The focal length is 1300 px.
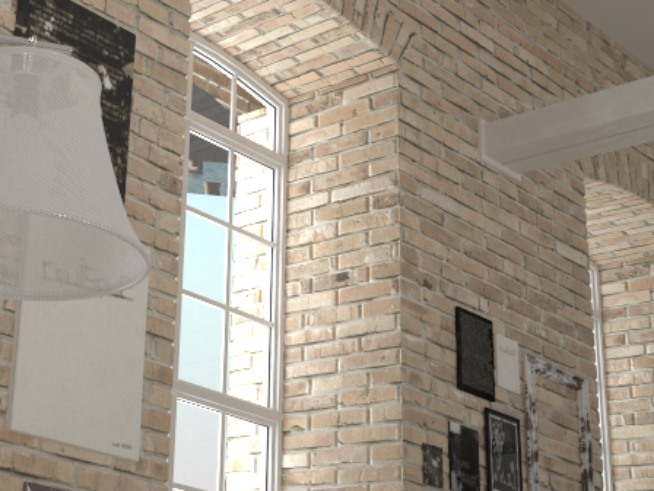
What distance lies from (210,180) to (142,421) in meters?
1.93

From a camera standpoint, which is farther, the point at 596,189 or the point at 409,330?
the point at 596,189

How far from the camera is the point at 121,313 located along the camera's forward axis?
4587 millimetres

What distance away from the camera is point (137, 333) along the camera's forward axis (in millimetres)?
4631

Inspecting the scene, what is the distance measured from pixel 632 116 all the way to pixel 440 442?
1.76m

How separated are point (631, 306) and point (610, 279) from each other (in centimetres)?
23

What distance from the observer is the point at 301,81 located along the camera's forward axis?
6678 millimetres

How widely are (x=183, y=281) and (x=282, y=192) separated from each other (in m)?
0.91

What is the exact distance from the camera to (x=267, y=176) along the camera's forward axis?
21.8 feet

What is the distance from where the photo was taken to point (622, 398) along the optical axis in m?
8.90

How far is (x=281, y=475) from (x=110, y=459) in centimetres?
187

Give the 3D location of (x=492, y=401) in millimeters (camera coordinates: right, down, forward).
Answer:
(744, 726, 6499)

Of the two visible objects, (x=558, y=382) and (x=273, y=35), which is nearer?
(x=273, y=35)

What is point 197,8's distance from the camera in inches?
240

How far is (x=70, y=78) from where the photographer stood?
2035 mm

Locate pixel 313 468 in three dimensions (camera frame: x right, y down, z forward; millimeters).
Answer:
(-70, 1012, 6111)

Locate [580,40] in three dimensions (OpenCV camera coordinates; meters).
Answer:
(1.42, -1.20, 8.14)

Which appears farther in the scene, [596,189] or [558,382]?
[596,189]

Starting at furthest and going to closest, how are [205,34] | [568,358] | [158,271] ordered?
[568,358], [205,34], [158,271]

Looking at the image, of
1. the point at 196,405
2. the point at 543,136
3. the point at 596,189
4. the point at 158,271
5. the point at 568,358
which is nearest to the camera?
the point at 158,271

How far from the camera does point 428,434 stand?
605cm

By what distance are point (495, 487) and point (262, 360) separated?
3.89ft

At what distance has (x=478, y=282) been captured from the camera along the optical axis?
665 cm
